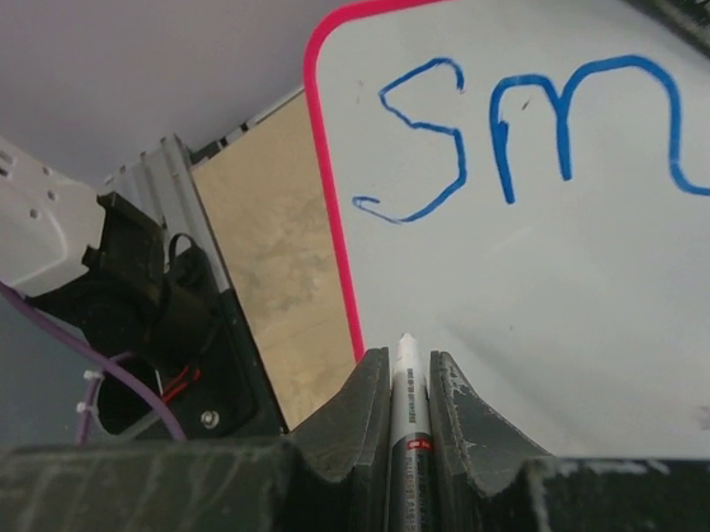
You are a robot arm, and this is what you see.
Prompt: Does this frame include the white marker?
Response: yes

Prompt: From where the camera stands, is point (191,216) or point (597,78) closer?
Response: That would be point (597,78).

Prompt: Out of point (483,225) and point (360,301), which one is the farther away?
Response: Point (360,301) sits farther back.

